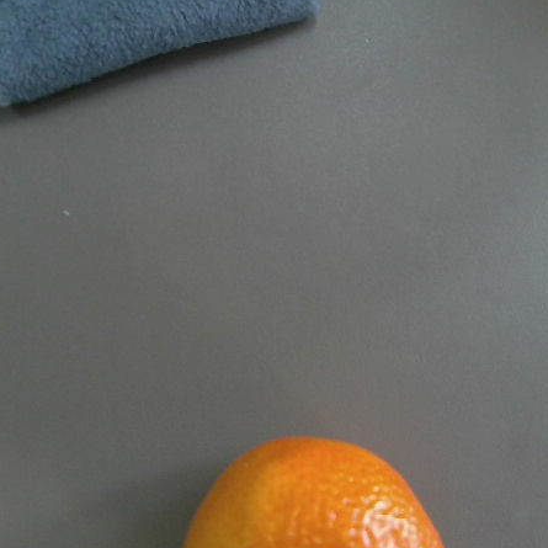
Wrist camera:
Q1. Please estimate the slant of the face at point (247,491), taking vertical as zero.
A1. approximately 28 deg

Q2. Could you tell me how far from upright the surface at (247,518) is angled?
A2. approximately 48 deg

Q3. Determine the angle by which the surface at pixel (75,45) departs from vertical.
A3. approximately 76 deg

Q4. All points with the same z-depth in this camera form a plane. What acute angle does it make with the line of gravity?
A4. approximately 82 deg

